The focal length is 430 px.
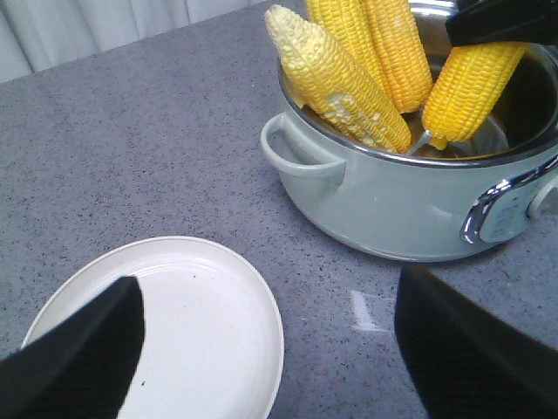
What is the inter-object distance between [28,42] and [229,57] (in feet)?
0.913

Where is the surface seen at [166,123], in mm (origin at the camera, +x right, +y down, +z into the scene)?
(-129, -83, 538)

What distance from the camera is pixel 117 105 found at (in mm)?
567

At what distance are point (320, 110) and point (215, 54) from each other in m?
0.360

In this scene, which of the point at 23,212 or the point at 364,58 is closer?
the point at 364,58

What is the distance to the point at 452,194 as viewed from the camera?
29.8 cm

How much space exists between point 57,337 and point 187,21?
0.689m

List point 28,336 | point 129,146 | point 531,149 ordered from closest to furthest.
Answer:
point 531,149 → point 28,336 → point 129,146

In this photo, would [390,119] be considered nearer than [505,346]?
No

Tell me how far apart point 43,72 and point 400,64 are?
501mm

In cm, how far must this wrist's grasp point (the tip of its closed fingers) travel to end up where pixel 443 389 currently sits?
5.0

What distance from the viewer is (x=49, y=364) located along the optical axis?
7.3cm

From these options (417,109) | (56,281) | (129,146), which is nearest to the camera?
(56,281)

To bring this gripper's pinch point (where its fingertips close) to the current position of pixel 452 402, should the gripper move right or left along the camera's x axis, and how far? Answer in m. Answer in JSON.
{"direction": "right", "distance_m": 0.034}

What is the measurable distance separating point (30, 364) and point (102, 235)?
0.376 metres

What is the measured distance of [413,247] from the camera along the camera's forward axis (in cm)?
34.2

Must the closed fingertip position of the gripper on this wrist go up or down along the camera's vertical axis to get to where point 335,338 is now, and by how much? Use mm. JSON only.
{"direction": "down", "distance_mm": 89}

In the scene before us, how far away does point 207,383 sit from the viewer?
0.325m

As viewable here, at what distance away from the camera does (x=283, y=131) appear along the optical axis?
1.134 feet

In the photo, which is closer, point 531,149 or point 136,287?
point 136,287

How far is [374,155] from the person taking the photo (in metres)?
0.293

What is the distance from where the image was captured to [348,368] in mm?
333

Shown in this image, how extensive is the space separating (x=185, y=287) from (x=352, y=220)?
15.5 centimetres

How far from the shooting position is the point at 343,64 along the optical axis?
0.994 ft

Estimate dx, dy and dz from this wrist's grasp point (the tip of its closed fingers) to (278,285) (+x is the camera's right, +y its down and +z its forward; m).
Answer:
(0.008, 0.054, 0.262)

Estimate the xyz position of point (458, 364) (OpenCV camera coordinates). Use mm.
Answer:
(35, 32, 81)

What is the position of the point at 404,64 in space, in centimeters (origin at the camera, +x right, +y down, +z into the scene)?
(12.3, -11.5, 39.8)
